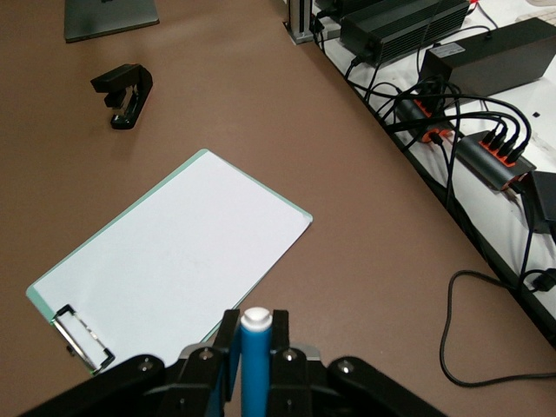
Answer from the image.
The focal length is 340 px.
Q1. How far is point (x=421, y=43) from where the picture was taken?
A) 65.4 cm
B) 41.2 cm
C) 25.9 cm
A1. A

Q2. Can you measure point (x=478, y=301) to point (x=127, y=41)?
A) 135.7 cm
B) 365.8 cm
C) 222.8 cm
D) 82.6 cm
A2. D

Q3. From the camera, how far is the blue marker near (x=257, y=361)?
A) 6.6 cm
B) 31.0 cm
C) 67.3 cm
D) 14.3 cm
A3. D

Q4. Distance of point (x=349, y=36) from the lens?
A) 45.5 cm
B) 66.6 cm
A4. B

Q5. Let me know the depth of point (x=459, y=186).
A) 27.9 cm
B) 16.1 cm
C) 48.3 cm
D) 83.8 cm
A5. C

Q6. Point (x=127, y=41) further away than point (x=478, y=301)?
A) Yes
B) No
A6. A

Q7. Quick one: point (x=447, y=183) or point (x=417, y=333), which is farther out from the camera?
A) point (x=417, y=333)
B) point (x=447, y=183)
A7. B

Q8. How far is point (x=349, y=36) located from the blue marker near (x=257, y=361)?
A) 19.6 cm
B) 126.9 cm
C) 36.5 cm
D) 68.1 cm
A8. D

